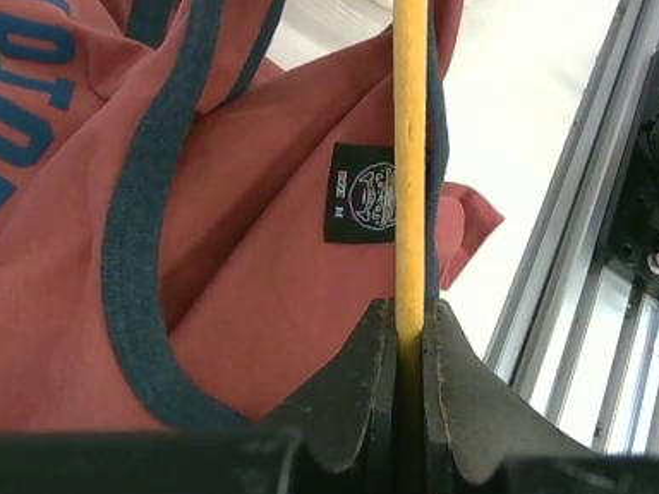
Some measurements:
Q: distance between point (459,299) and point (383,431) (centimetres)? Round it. Straight line: 26 cm.
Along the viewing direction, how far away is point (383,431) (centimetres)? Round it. About 8 cm.
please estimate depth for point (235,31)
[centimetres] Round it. Looks like 23 cm.
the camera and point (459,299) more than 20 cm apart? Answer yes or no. yes
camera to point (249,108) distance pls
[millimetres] About 254 mm.
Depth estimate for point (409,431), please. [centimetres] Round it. I'd say 10 cm.
